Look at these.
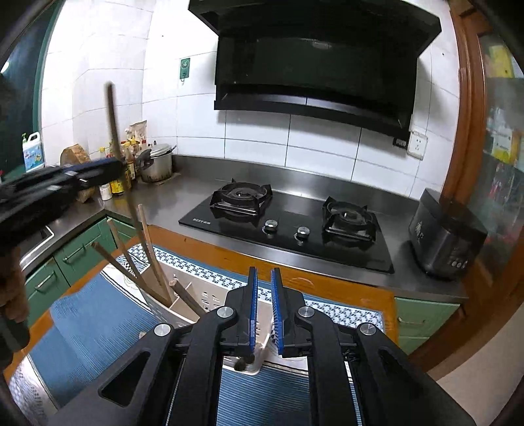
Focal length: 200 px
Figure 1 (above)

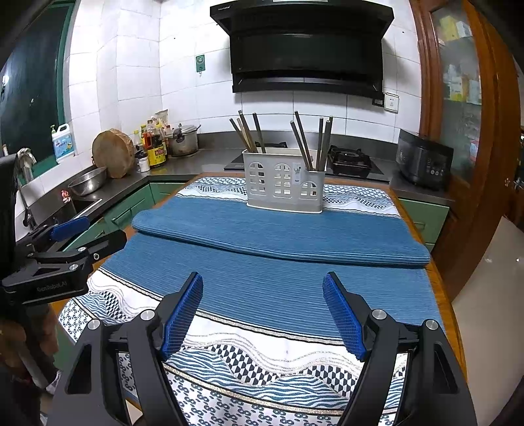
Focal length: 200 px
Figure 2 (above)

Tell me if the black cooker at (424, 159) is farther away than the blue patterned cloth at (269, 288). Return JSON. {"estimate": true}
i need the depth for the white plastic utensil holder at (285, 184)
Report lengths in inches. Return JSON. {"estimate_in": 18.0}
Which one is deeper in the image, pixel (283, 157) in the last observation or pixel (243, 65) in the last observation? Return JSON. {"estimate": "pixel (243, 65) in the last observation"}
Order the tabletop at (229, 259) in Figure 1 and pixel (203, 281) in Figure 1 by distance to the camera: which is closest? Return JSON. {"estimate": "pixel (203, 281) in Figure 1"}
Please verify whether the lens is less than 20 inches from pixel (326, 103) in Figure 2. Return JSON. {"estimate": false}
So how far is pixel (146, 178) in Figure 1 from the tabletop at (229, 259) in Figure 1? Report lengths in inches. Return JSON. {"estimate_in": 31.0}
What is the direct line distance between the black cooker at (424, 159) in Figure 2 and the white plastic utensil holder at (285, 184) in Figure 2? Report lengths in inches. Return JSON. {"estimate_in": 27.4}
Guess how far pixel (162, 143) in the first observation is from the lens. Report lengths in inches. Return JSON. {"estimate_in": 42.8}
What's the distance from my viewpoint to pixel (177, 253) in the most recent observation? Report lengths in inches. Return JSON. {"estimate_in": 15.1}
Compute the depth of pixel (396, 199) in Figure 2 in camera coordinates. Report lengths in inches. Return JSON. {"estimate_in": 22.0}
